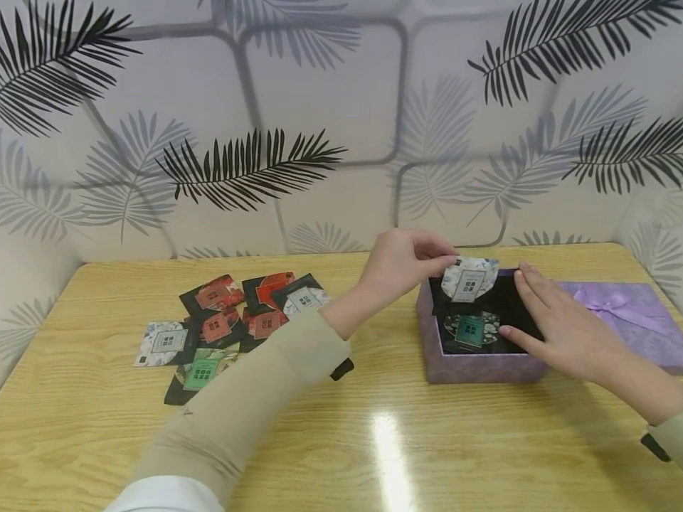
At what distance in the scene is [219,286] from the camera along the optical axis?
0.624m

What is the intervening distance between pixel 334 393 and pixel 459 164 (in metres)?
0.405

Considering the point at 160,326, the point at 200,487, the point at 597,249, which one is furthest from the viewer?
the point at 597,249

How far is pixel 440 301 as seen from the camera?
1.518ft

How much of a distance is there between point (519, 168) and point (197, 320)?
1.837ft

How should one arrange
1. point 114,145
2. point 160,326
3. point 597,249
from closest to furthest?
point 114,145 < point 160,326 < point 597,249

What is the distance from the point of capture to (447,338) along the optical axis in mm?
541

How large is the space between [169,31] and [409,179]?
0.365 meters

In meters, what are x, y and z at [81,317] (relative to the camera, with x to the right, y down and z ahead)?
(-0.424, 0.112, 0.602)

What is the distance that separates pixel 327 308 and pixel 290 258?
1.037 feet

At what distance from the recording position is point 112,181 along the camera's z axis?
0.551 meters

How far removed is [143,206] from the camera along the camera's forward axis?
1.950ft

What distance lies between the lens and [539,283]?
481 millimetres

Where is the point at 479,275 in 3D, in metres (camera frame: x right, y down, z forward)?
(0.170, 0.026, 0.451)

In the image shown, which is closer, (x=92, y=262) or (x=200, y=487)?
(x=200, y=487)

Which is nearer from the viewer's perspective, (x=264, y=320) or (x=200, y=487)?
(x=200, y=487)

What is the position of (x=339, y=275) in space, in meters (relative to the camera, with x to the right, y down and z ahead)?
(-0.004, 0.036, 0.628)

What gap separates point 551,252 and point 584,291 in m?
0.124

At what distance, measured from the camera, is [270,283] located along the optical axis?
622mm

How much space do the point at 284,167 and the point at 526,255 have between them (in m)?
0.455

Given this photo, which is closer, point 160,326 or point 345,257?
point 160,326

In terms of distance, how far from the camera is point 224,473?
310 mm

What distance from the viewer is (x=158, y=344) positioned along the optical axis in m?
0.554
